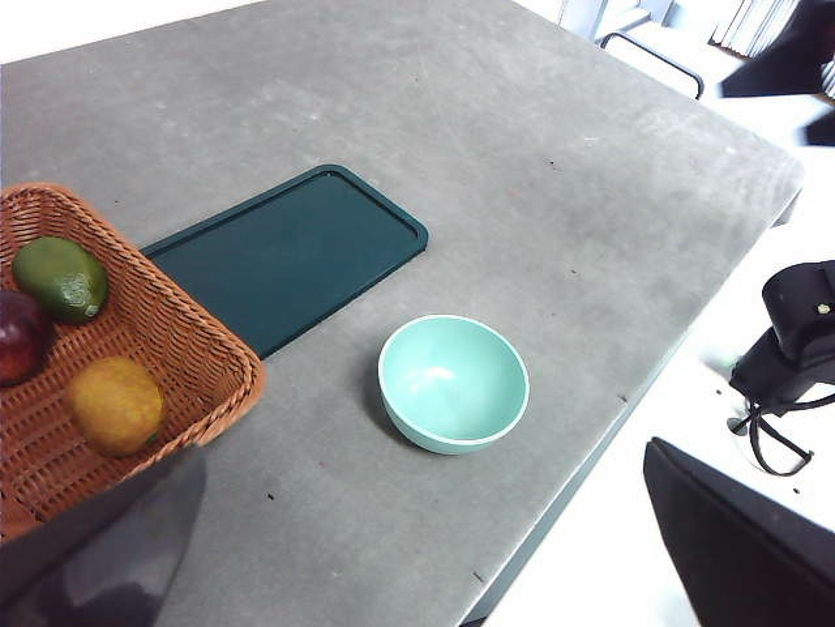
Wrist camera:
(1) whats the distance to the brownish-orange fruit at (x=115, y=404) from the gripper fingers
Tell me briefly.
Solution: approx 342 millimetres
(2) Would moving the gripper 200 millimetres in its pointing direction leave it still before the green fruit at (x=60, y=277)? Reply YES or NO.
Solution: YES
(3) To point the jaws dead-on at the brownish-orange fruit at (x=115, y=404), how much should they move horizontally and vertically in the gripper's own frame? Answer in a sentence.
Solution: You'd move 207 millimetres to the left and 123 millimetres down.
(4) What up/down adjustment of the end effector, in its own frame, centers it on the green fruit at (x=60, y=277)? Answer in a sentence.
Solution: For the arm to point straight at the green fruit at (x=60, y=277), its up/down shift in the gripper's frame is 59 millimetres down.
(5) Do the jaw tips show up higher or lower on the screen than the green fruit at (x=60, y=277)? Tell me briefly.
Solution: The jaw tips are lower in the photo.
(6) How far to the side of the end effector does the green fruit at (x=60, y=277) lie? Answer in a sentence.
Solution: My estimate is 275 millimetres to the left.
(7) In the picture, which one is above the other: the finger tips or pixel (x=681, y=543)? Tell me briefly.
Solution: The finger tips appear above pixel (x=681, y=543) in the picture.
